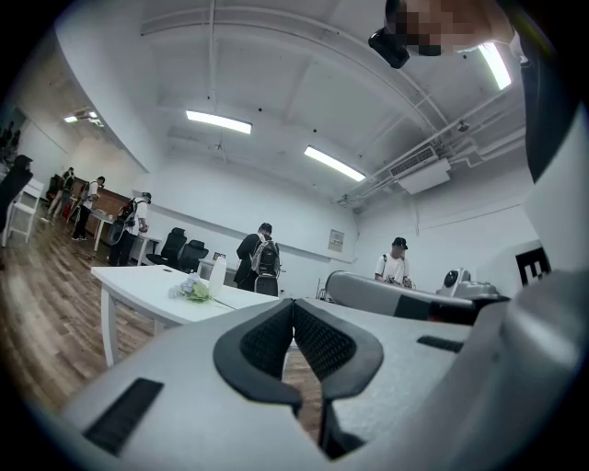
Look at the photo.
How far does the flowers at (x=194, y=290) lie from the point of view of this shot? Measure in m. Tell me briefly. Estimated at 0.47 m.
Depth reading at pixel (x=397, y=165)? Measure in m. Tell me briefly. About 1.95 m.
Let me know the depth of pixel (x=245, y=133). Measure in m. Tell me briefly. It's about 2.42 m away.
